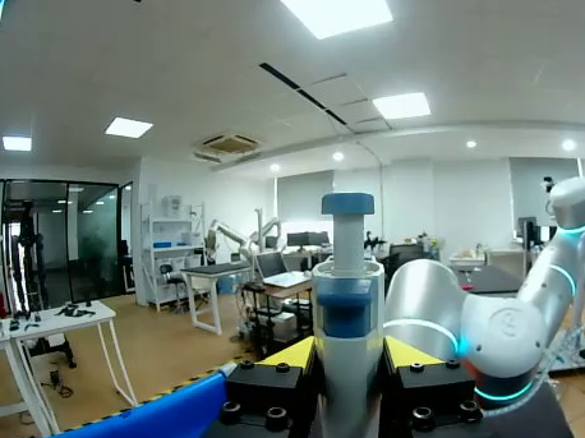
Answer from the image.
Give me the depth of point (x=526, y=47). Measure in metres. 1.21
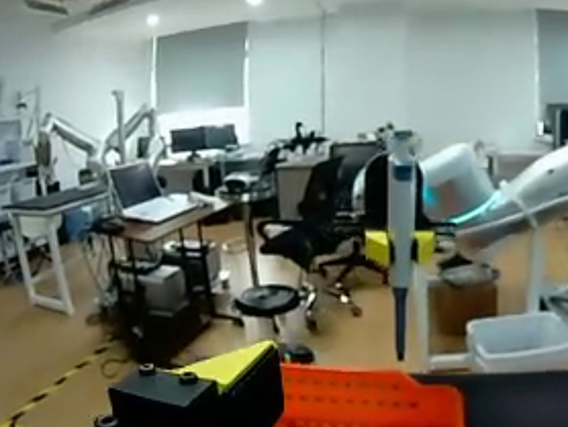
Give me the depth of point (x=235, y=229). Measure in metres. 4.63
